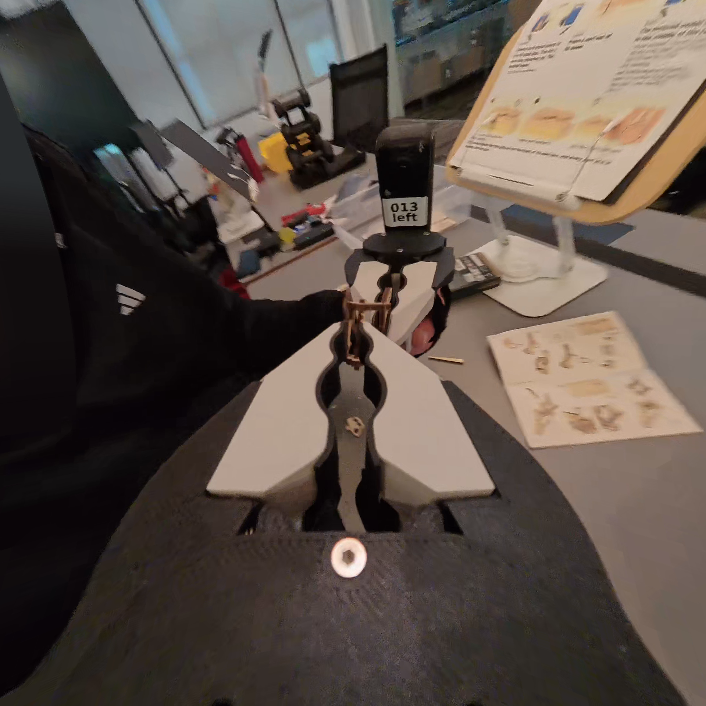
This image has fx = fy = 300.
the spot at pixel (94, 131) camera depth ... 2.65 m
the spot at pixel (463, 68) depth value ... 4.47 m
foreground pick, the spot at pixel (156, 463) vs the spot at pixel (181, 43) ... the spot at pixel (156, 463)
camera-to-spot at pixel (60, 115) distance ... 2.52 m
